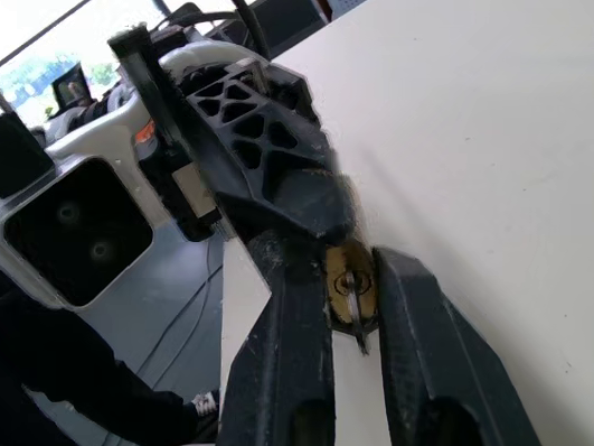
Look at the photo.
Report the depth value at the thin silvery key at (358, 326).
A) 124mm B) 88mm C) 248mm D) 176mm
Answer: B)
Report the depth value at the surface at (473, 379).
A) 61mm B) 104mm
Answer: A)
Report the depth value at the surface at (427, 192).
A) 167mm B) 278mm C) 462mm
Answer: B)
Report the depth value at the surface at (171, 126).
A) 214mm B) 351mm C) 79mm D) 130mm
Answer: D)
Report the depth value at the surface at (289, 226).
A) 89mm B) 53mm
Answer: A)
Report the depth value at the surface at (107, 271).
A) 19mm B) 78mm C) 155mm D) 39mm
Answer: C)
